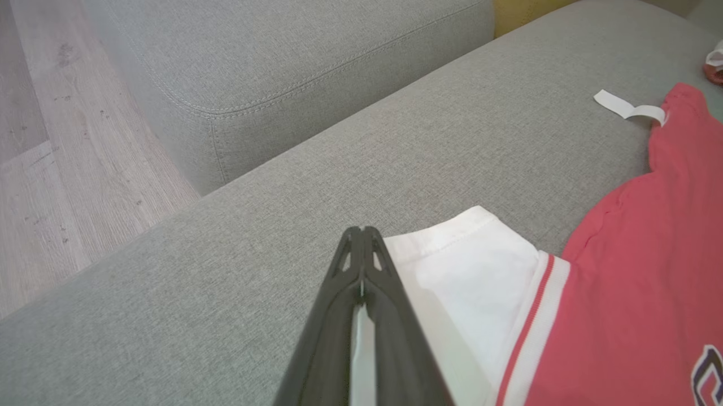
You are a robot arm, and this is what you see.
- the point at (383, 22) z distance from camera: 0.349 m.
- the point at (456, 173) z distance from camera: 0.200 m.
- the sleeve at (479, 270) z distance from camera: 0.154 m.
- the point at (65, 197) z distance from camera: 0.596 m.
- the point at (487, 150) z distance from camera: 0.211 m.
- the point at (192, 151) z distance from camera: 0.308 m.
